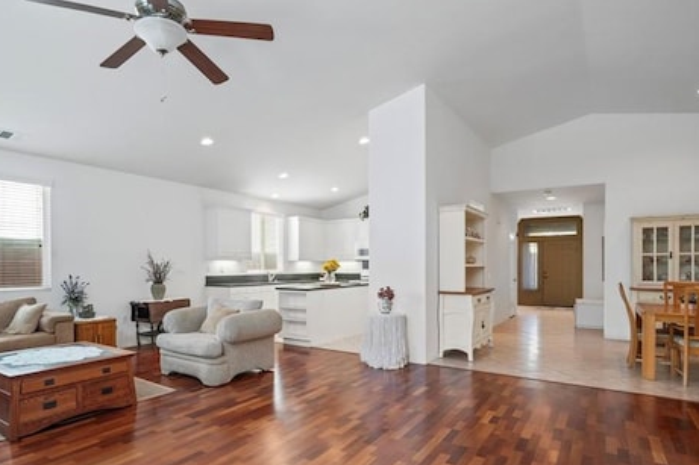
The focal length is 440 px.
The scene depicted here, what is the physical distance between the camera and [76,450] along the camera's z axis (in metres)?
2.67

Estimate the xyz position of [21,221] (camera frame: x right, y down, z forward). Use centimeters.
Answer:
(-423, -13, 535)

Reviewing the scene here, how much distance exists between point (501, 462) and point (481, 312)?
3.40 meters

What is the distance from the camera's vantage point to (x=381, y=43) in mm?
4437

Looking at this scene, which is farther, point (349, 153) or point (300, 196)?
point (300, 196)

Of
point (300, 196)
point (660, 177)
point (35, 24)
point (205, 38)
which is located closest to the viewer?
point (35, 24)

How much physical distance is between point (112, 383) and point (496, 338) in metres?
5.81

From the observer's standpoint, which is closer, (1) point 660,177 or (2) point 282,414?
(2) point 282,414

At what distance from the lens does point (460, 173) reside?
6.66 metres

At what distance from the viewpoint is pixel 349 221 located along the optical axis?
9.65 m

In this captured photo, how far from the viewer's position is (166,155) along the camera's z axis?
6202 millimetres

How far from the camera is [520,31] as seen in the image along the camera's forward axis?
4559 millimetres

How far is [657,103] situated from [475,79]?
3045mm

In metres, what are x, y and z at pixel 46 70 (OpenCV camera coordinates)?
(-2.75, -1.46, 3.88)

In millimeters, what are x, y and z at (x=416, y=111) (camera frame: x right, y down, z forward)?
(790, -1452, 5508)

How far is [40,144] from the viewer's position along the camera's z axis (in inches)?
205

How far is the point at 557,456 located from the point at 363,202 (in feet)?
24.7

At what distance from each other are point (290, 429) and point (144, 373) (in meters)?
2.47

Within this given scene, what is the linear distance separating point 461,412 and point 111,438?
2.69 meters

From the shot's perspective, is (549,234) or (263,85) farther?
(549,234)

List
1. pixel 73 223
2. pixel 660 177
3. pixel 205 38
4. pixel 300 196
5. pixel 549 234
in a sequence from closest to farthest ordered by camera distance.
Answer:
pixel 205 38
pixel 73 223
pixel 660 177
pixel 300 196
pixel 549 234

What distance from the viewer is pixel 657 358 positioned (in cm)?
532

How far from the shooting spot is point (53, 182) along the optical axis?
563cm
